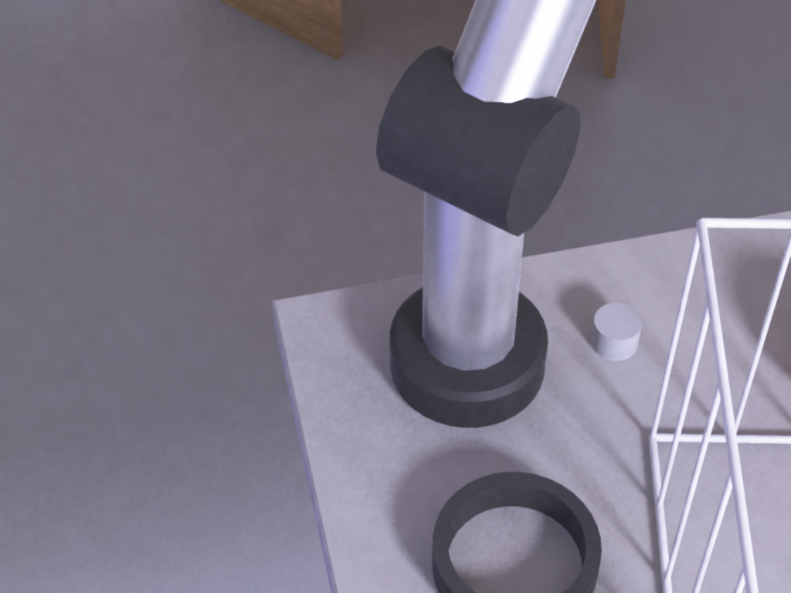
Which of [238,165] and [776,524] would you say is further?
[238,165]

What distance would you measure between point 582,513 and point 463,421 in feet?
0.319

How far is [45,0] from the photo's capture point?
2226 mm

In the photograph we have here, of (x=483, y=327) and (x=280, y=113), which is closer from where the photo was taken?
(x=483, y=327)

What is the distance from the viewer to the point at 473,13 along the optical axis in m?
0.755

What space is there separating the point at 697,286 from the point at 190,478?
874 millimetres

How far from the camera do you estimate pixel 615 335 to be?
3.014 ft

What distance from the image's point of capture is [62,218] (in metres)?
1.952

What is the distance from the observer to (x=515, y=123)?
735 mm

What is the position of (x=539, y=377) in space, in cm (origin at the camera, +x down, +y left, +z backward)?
(4.8, -8.6, -90.1)

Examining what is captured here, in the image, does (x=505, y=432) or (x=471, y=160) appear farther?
(x=505, y=432)

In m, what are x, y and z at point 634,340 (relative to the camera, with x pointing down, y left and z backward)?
(0.027, -0.147, -0.923)

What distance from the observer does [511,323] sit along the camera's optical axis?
2.866 feet

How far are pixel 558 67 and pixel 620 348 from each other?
9.25 inches

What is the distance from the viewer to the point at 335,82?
211.1 centimetres

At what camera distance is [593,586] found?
820 mm

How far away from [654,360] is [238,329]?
96.9 centimetres

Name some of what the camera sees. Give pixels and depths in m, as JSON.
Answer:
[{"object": "cap", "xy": [616, 331], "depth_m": 0.921}]
